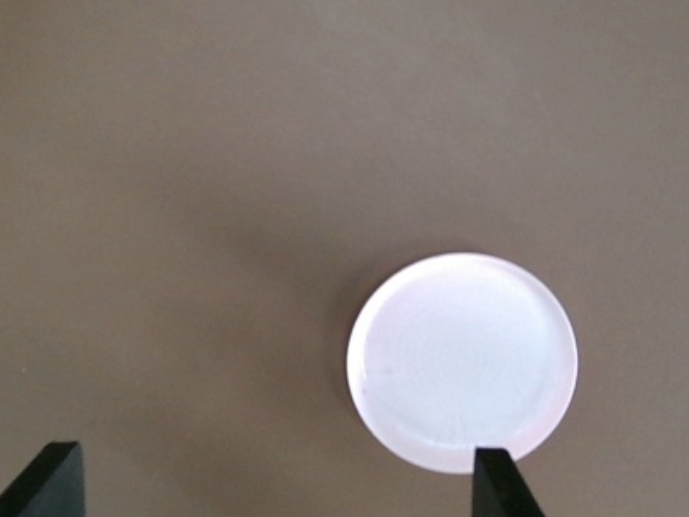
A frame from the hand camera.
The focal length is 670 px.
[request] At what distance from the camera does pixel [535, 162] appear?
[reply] I'd say 20.9 inches.
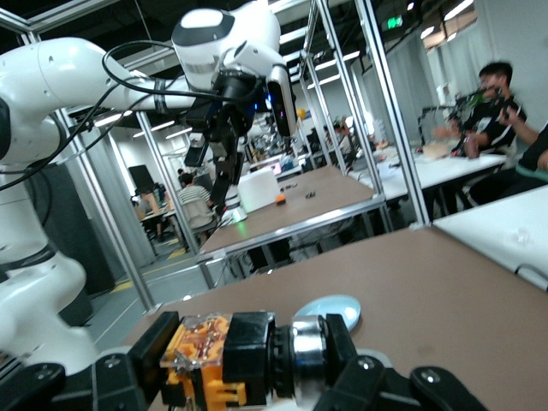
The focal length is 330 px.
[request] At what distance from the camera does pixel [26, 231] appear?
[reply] I'd say 23.7 inches.
